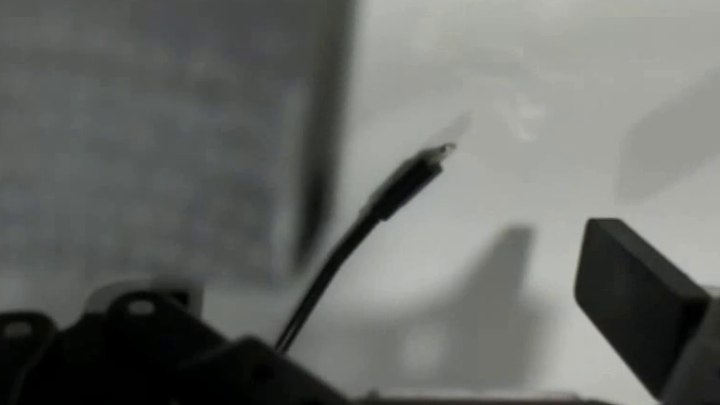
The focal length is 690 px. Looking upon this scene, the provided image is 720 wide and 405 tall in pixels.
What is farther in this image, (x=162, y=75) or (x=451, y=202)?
(x=451, y=202)

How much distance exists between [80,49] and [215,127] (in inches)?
1.50

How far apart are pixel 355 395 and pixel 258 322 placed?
0.125 ft

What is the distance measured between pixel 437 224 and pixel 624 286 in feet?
0.176

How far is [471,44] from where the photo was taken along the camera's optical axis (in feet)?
0.567

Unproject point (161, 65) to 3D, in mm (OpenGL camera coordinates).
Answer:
(-49, 34, -164)

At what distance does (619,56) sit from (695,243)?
59 mm

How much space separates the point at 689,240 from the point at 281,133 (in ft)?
0.378

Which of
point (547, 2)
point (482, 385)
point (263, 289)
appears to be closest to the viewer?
point (547, 2)

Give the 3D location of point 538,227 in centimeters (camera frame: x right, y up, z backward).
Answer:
(4.7, -0.6, -19.5)

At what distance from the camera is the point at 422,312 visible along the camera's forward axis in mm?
201

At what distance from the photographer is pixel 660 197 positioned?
0.196 metres

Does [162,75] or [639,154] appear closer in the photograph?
[162,75]

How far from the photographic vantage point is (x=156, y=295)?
4.56 inches

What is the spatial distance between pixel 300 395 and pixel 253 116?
98 millimetres

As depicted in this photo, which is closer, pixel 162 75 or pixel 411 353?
pixel 162 75

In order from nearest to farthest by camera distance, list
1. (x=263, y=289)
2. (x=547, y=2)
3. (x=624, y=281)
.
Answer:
1. (x=624, y=281)
2. (x=547, y=2)
3. (x=263, y=289)

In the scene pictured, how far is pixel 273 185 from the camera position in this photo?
0.591ft

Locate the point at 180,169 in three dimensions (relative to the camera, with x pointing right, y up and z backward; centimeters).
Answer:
(-4.6, 0.8, -17.5)

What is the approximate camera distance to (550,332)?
0.209m

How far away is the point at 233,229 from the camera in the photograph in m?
0.184

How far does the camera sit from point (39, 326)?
0.104 meters

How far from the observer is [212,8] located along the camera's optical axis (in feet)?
0.526
